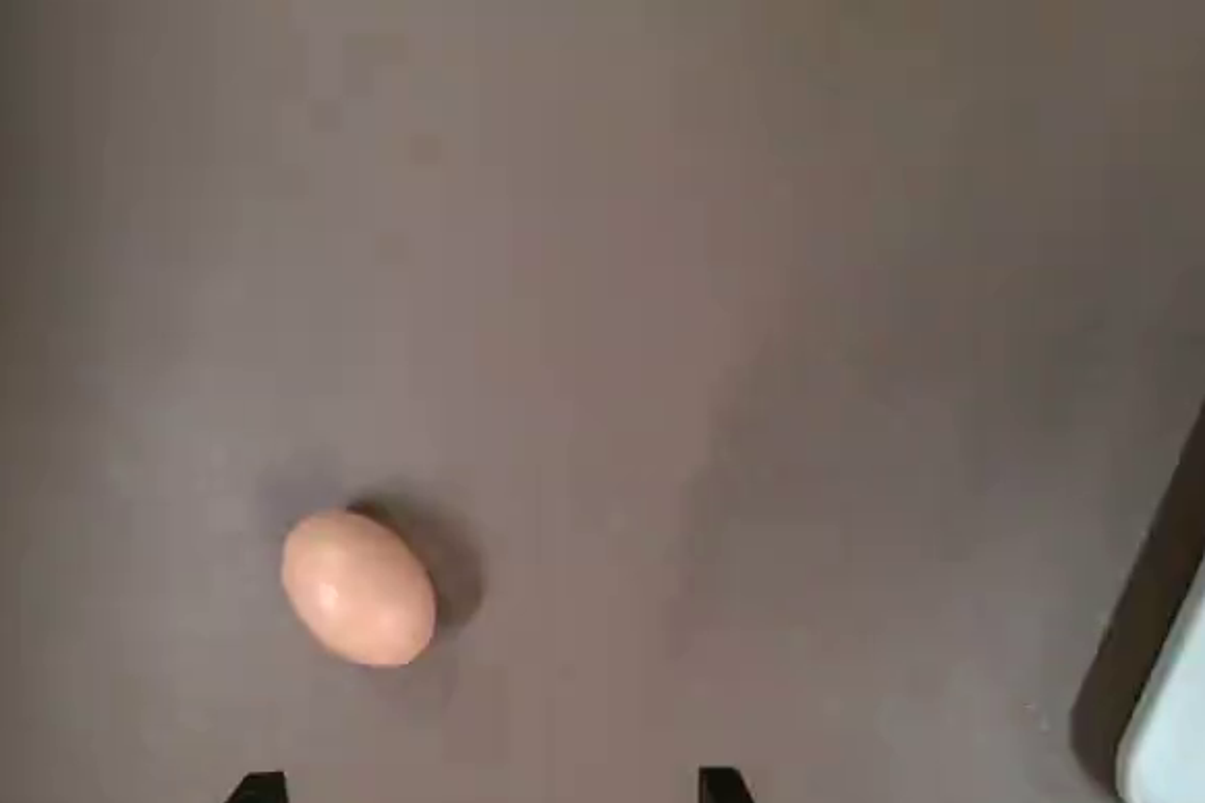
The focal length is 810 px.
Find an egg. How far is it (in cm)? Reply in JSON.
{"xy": [359, 590], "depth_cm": 25.6}
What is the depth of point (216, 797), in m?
0.312
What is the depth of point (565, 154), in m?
0.268
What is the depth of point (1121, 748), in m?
0.285
